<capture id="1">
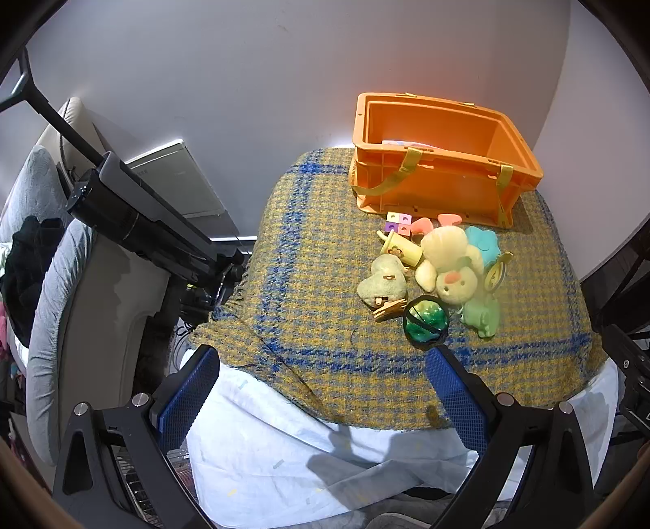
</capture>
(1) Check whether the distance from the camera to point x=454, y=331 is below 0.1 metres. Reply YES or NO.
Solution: NO
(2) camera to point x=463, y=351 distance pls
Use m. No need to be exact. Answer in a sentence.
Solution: From the look of it, point x=463, y=351 is 0.27 metres from the camera.
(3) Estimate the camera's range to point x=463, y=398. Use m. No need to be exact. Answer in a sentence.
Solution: The distance between the lens and point x=463, y=398 is 0.07 metres.
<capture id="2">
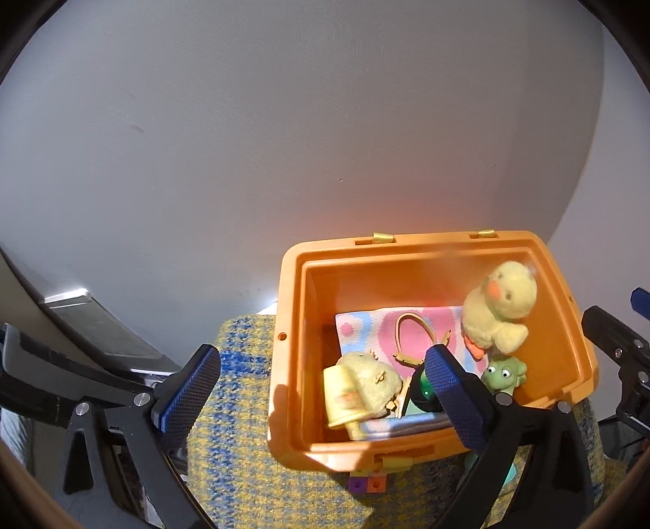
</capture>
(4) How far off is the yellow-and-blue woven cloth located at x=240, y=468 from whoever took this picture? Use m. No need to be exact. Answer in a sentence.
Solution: The range from the camera to the yellow-and-blue woven cloth located at x=240, y=468 is 0.21 metres.
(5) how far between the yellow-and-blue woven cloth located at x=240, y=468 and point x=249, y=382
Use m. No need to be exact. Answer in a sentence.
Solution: Measured in 3D, the distance from the yellow-and-blue woven cloth located at x=240, y=468 to point x=249, y=382 is 0.12 metres.
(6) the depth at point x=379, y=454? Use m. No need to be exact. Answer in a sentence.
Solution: From the look of it, point x=379, y=454 is 0.13 metres from the camera.
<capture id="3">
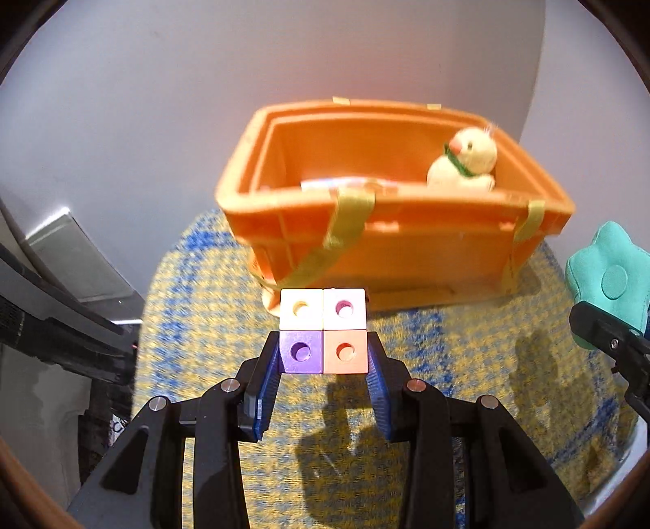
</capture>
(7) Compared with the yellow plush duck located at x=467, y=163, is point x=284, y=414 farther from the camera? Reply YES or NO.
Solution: NO
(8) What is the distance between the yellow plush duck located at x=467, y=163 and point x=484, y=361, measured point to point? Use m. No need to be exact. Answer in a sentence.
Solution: The yellow plush duck located at x=467, y=163 and point x=484, y=361 are 0.22 metres apart.
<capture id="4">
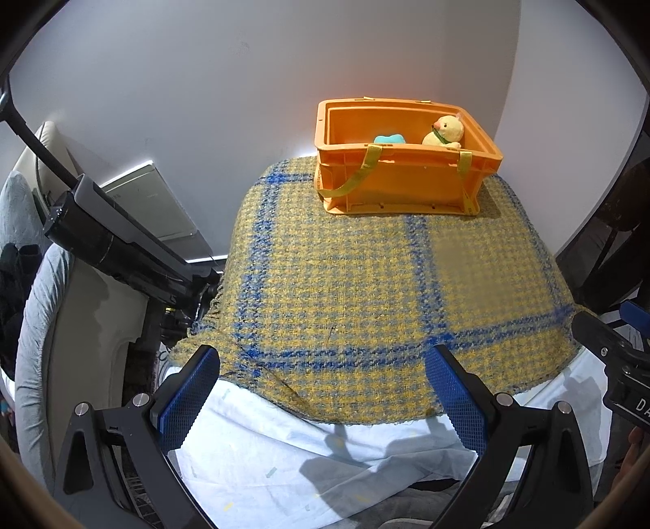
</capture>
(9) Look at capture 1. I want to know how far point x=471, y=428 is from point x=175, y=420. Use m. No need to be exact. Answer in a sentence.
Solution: Taking depth into account, point x=471, y=428 and point x=175, y=420 are 0.10 metres apart.
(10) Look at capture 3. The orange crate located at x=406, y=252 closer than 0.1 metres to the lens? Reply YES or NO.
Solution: NO
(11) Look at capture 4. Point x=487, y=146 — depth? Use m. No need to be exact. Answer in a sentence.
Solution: The z-distance from the camera to point x=487, y=146 is 0.30 metres.
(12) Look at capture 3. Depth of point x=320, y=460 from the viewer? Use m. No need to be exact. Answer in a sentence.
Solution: Point x=320, y=460 lies at roughly 0.17 metres from the camera.
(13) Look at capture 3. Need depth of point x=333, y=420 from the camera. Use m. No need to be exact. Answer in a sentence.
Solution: From the lens, point x=333, y=420 is about 0.19 metres away.
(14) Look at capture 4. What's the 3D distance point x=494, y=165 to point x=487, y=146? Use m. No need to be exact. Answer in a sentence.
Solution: A string stretched from point x=494, y=165 to point x=487, y=146 would measure 0.04 metres.
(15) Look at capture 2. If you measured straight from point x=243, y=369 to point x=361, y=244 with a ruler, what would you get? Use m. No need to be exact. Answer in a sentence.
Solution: The straight-line distance between point x=243, y=369 and point x=361, y=244 is 0.22 metres.
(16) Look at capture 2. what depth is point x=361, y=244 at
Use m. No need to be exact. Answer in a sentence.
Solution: From where the picture was taken, point x=361, y=244 is about 0.25 metres away.
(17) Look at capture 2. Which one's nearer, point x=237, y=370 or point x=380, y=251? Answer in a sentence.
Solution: Between point x=237, y=370 and point x=380, y=251, the one closer to the camera is point x=380, y=251.
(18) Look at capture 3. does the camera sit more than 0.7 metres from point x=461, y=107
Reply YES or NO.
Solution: NO
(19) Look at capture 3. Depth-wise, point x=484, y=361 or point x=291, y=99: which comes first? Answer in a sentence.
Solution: Looking at point x=484, y=361 and point x=291, y=99, the camera sits closer to point x=484, y=361.
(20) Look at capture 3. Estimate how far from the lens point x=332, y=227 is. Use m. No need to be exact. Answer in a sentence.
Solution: Point x=332, y=227 sits 0.16 metres from the camera.
